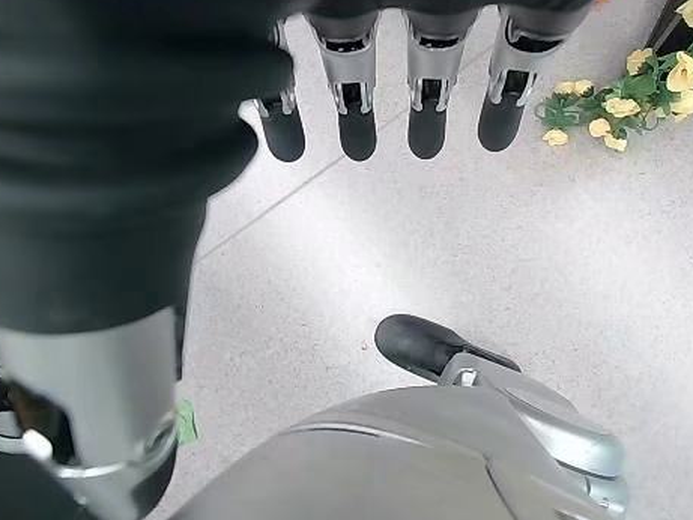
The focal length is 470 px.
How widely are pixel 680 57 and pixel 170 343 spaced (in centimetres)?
50.1

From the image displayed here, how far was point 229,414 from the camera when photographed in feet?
2.093

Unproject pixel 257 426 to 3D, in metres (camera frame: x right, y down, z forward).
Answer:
(-0.116, 0.219, 0.627)

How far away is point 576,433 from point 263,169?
1.799 feet

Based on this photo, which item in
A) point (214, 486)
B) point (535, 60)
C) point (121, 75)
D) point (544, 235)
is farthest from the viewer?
point (544, 235)

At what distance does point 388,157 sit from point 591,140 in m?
0.262

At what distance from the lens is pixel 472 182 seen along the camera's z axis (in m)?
0.626

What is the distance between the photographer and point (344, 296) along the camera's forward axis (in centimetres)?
63.4

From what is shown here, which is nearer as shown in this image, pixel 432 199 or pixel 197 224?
pixel 197 224

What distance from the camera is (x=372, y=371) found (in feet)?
2.001

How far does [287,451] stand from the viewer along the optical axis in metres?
0.120

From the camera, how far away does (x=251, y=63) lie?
0.191 ft

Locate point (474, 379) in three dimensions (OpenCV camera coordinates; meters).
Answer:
(0.095, 0.089, 0.349)

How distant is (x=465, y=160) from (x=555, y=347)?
0.268 meters

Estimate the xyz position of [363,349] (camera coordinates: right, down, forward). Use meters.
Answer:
(0.022, 0.117, 0.617)

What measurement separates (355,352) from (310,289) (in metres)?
0.105

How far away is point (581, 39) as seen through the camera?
0.622 metres

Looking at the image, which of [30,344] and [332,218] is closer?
[30,344]

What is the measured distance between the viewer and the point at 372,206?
649 millimetres

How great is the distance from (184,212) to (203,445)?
2.137ft

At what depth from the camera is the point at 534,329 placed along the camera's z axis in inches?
22.77

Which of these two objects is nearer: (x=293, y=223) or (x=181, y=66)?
(x=181, y=66)

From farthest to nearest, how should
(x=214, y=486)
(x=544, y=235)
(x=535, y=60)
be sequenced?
(x=544, y=235), (x=535, y=60), (x=214, y=486)
